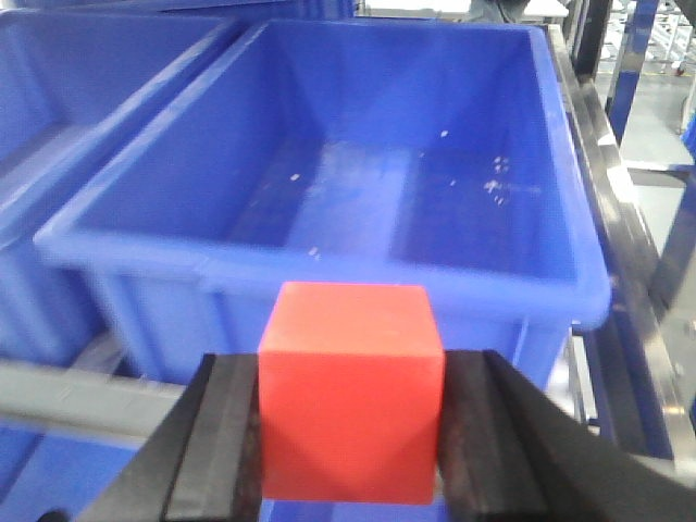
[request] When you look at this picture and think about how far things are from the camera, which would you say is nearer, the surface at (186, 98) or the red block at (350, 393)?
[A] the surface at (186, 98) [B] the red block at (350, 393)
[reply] B
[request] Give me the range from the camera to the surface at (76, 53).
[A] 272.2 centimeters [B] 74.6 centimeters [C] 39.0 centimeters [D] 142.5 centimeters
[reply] B
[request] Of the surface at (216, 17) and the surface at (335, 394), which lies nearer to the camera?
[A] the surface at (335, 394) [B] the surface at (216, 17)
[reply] A
